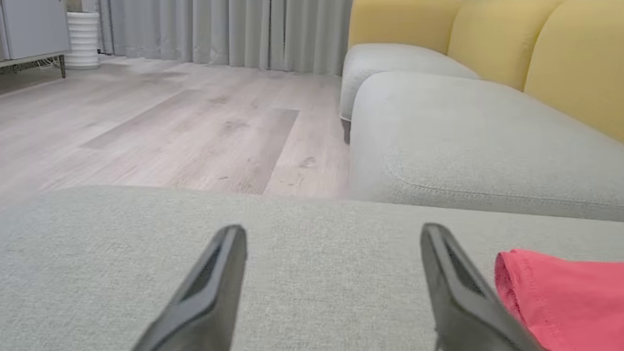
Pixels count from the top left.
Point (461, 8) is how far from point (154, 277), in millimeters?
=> 2688
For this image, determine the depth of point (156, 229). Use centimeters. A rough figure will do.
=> 38
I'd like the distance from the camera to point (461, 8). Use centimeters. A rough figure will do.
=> 259
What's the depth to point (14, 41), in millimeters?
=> 2287
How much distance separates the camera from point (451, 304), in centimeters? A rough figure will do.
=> 8
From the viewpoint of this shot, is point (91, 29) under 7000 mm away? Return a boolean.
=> true
